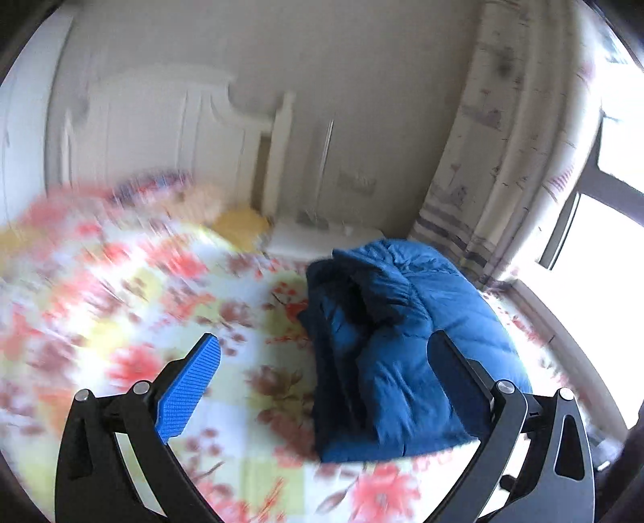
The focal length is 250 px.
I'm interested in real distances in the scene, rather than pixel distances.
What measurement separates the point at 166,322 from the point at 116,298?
80 millimetres

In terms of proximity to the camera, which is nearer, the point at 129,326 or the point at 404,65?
the point at 129,326

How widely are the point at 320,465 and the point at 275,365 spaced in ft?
0.422

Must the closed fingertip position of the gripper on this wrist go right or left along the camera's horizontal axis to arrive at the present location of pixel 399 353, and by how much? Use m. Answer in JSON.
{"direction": "right", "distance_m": 0.068}

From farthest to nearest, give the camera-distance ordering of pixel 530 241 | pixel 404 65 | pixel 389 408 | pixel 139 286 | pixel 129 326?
pixel 404 65, pixel 530 241, pixel 139 286, pixel 129 326, pixel 389 408

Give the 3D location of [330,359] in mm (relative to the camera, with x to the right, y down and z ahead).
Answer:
(7, 96, 244)

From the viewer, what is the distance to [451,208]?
2.816 feet

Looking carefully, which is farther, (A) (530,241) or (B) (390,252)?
(A) (530,241)

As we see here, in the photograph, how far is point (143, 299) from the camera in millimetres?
275

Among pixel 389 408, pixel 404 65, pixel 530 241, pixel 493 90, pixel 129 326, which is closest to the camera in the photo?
pixel 389 408

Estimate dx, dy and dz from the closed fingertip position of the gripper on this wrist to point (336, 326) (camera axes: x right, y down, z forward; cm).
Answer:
(1.4, 3.1, 13.1)

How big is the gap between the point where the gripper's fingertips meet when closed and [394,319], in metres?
0.128

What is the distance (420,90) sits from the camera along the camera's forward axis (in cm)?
87.3

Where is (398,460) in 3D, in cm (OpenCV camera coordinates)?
(7.7, 20.0, 18.9)

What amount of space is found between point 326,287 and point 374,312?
0.091 metres

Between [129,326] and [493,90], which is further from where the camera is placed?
[493,90]

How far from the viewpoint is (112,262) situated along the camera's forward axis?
0.271 metres

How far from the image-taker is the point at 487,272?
58.0 cm

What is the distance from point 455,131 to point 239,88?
0.935m

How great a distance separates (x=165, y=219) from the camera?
41.7cm

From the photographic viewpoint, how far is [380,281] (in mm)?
281

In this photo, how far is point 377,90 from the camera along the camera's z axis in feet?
2.908

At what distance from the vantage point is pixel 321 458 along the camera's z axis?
0.572 feet

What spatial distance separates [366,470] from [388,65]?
1298mm

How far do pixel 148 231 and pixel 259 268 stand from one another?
223mm

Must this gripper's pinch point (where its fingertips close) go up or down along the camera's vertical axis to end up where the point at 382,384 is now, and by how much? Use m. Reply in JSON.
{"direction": "down", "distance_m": 0.063}

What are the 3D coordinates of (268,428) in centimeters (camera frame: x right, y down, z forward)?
(-5.4, 15.8, 20.1)
